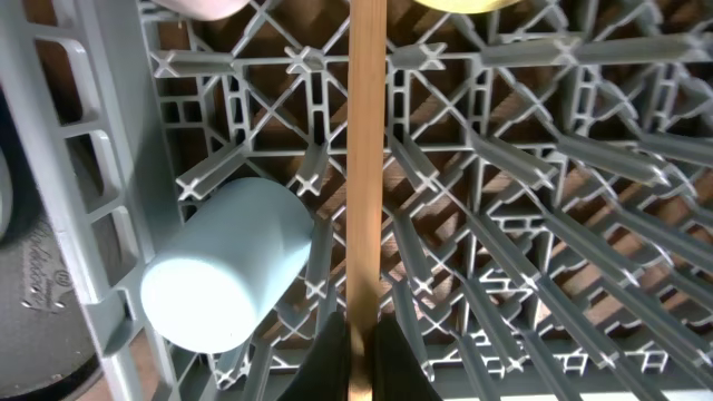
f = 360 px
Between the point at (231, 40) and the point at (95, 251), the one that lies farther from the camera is the point at (231, 40).
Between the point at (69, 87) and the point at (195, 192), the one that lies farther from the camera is the point at (69, 87).
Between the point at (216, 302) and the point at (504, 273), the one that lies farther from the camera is the point at (504, 273).
